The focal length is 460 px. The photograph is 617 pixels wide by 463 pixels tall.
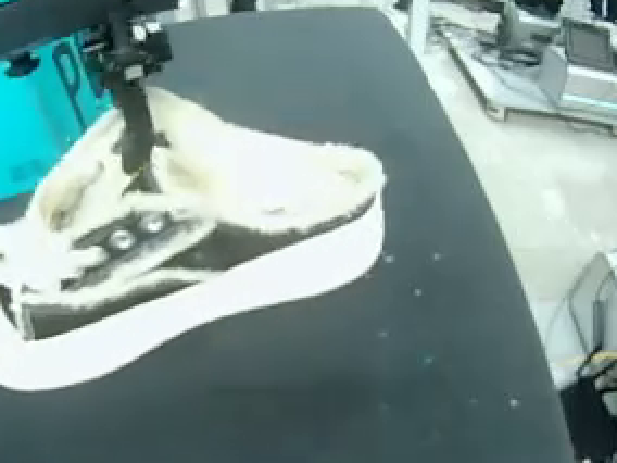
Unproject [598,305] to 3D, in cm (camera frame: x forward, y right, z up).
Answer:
(91.7, 68.5, -13.3)

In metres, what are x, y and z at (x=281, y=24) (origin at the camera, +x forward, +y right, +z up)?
(0.668, -0.034, 0.326)

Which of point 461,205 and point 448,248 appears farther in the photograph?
point 461,205

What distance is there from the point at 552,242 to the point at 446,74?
1.06m

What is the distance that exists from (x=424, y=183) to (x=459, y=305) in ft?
0.42

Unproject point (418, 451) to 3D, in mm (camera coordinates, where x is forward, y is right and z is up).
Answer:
(242, 67, -125)

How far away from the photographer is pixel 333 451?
0.800 ft

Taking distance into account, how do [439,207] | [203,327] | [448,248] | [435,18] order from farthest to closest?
[435,18]
[439,207]
[448,248]
[203,327]

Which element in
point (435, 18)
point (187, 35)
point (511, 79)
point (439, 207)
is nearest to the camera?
point (439, 207)

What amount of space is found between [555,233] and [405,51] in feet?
3.42

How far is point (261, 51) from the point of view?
0.60 meters

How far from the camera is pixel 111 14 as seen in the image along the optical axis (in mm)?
171

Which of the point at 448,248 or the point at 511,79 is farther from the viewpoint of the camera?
the point at 511,79

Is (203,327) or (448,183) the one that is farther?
(448,183)

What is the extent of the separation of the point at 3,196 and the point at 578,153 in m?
1.95

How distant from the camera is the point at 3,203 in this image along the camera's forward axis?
0.42m

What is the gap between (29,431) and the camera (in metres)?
0.25

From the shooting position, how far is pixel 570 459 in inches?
9.12

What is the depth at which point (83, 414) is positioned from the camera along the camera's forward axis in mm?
260

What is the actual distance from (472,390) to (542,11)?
2.46m

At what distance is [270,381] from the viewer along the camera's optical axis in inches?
10.84

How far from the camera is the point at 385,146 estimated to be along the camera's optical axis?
0.44 metres

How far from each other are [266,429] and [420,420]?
3.72 inches
